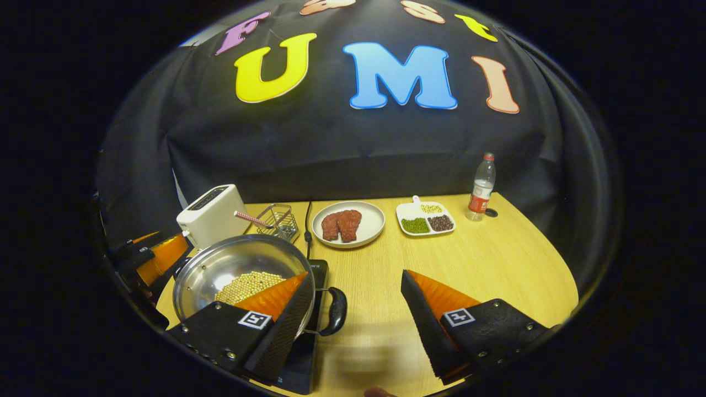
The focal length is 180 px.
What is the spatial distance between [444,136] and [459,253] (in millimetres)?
402

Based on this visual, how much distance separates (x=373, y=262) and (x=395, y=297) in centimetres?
11.0

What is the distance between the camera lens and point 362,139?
0.517 meters

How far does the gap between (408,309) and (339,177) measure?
1.589 ft

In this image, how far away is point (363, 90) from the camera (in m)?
0.434

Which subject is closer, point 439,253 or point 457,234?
point 439,253

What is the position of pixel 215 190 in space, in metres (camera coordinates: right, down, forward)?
(-0.452, -0.045, 0.444)

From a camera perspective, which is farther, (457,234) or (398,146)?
(398,146)

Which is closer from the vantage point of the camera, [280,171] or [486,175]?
[486,175]

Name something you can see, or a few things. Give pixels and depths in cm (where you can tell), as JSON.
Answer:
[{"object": "wire basket", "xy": [277, 219]}, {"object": "steel pot", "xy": [221, 271]}, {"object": "bottle", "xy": [481, 187], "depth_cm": 39.5}, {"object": "white toaster", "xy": [212, 221], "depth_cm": 34.8}, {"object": "black induction cooktop", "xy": [318, 265], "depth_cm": 31.2}, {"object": "wooden table", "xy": [496, 264], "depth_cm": 28.8}]

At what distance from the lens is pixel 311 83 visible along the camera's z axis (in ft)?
1.399

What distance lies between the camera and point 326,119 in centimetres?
49.0

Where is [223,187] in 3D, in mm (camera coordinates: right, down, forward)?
(-424, -55, 456)

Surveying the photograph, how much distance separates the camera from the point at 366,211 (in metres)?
0.548

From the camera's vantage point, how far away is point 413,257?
0.372 m

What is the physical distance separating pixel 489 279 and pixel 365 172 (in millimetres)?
500

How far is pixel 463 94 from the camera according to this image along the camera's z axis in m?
0.393

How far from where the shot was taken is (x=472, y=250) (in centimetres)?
35.4
